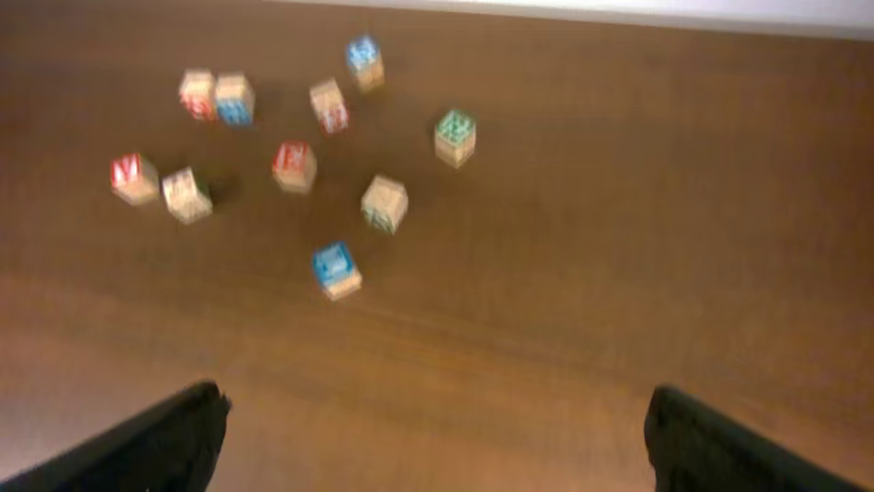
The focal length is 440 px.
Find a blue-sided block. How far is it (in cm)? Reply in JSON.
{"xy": [362, 52], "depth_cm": 48.1}
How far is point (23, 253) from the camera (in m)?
0.451
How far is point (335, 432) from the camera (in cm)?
35.0
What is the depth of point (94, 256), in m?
0.441
